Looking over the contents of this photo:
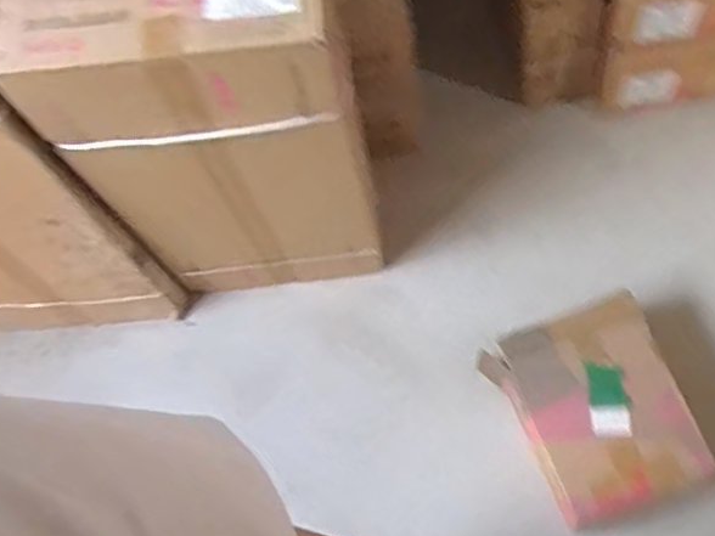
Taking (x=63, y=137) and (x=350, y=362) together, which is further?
(x=350, y=362)

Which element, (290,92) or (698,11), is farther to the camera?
(698,11)

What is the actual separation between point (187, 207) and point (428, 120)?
72.5 centimetres

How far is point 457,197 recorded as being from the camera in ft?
6.24

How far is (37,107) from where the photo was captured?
1133 mm

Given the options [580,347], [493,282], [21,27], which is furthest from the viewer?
[493,282]

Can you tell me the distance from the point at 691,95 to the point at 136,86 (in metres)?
1.48

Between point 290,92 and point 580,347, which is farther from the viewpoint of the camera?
point 580,347

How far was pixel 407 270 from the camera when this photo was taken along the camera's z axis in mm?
1759

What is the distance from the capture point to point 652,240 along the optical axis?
164.5cm

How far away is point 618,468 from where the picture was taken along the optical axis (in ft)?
4.38

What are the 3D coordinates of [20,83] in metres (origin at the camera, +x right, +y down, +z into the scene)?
(-0.476, -0.260, 1.088)

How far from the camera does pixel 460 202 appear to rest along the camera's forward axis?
6.230ft

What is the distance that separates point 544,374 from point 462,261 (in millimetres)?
352

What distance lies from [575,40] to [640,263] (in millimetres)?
603

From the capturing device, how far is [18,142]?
127.9 cm

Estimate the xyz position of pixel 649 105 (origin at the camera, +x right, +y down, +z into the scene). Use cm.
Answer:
(79.7, -43.7, 184.7)

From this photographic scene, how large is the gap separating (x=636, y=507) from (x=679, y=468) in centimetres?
11.7

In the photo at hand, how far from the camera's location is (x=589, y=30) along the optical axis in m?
1.75

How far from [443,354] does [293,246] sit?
1.410 feet

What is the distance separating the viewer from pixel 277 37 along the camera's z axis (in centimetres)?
106.3

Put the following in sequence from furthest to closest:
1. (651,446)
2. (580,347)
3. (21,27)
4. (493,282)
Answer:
(493,282)
(580,347)
(651,446)
(21,27)

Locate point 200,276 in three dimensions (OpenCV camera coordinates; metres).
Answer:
(-0.361, 0.027, 1.695)
